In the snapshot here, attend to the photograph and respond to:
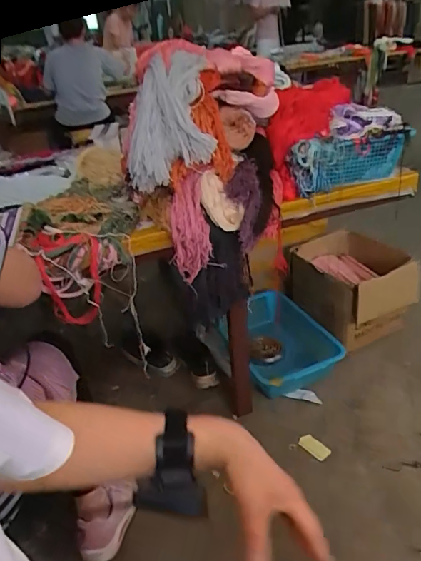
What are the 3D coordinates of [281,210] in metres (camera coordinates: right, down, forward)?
(0.169, -0.166, 1.068)

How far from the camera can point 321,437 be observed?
1.265 meters

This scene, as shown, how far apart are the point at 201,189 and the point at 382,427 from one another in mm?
849

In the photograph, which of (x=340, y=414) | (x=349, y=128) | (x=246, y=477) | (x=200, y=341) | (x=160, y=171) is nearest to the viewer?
(x=246, y=477)

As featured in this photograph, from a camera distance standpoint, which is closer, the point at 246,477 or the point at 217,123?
the point at 246,477

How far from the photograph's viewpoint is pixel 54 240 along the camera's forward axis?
0.942m

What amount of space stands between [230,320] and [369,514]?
23.68 inches

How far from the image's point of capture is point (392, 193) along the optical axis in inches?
45.52

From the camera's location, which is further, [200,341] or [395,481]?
[200,341]

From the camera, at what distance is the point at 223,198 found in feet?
3.163

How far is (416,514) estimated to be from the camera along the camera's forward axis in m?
1.090

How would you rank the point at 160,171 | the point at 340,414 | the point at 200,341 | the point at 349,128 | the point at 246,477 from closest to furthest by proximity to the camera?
the point at 246,477
the point at 160,171
the point at 349,128
the point at 340,414
the point at 200,341

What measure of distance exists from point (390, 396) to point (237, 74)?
99.5 centimetres

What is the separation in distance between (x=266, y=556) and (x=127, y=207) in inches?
31.77

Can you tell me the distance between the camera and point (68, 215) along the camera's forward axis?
100.2 cm

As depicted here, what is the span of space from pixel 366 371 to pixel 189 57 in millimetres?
1033

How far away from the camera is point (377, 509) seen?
3.709 ft

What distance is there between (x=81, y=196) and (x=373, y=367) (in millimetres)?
1007

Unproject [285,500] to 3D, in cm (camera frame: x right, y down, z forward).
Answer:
(6.9, 20.3, 41.3)

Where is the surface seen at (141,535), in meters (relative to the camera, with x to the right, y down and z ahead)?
(-0.160, 0.591, 1.040)

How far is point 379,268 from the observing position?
1599mm

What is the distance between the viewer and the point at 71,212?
3.308 ft
